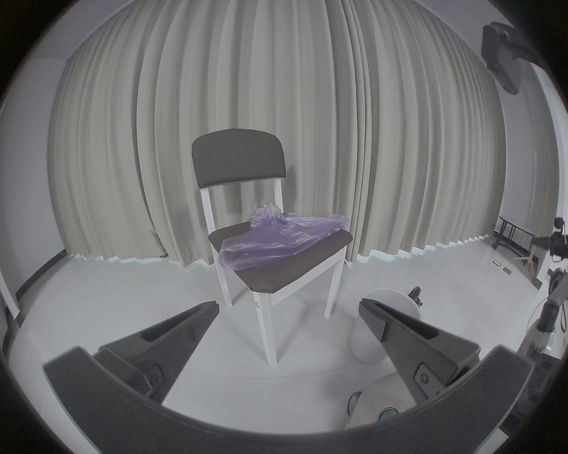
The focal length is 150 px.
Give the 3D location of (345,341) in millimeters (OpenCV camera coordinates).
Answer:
(259, 482, 532)

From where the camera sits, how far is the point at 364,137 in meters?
0.741

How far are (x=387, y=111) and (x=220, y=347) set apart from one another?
5.114 feet

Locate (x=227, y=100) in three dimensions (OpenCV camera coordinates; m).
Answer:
(-0.314, -0.700, 0.657)

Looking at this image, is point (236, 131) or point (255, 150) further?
point (255, 150)

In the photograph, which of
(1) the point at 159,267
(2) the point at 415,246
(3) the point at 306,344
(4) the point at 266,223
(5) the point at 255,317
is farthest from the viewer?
(2) the point at 415,246

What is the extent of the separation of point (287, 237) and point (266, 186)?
587 millimetres

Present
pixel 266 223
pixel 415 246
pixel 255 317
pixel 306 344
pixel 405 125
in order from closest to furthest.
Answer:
pixel 266 223 < pixel 306 344 < pixel 255 317 < pixel 405 125 < pixel 415 246

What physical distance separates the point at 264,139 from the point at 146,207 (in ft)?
3.255

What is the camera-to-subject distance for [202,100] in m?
0.665

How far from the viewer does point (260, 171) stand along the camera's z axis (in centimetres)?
60.7

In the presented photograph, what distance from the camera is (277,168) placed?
0.657 m

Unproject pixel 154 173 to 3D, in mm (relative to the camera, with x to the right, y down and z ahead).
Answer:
(-829, -353, 762)

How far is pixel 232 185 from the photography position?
85.2cm

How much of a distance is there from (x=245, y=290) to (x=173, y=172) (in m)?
0.848

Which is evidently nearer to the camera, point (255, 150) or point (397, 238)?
point (255, 150)

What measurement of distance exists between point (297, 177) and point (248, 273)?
0.664 metres

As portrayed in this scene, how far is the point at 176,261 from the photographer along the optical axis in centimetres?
103.7

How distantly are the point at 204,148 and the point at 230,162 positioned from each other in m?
0.105

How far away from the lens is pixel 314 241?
0.381m

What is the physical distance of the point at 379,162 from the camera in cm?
84.1

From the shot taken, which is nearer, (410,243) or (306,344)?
(306,344)

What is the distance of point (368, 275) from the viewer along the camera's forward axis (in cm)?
92.9
